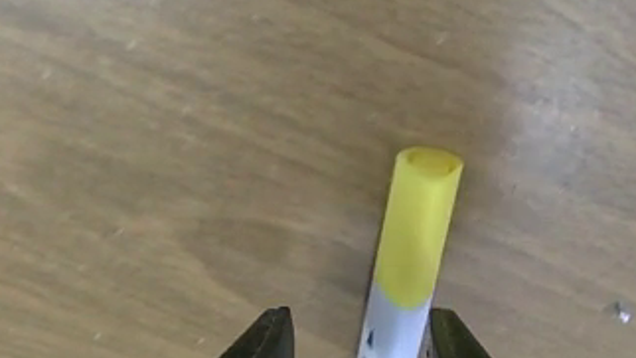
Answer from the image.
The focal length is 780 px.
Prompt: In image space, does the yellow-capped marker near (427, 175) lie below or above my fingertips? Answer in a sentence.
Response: The yellow-capped marker near (427, 175) appears above the fingertips in the photo.

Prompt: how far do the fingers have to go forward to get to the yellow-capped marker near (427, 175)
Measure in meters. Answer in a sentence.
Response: The gripper's remaining advance to be level with the yellow-capped marker near (427, 175) is 0.016 meters.

